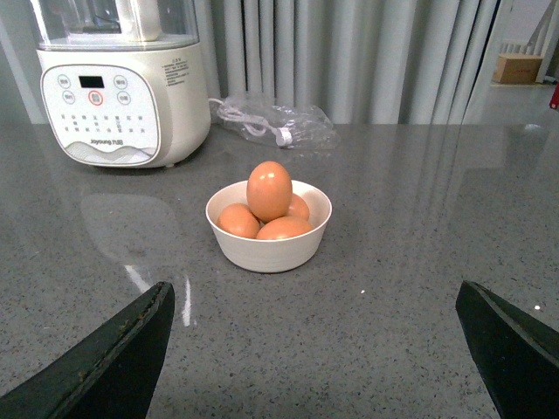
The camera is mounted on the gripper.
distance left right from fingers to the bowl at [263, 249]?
left by 2.3 cm

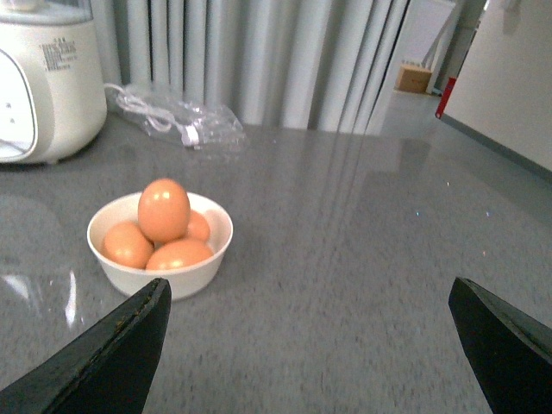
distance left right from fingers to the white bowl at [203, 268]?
left by 6.6 cm

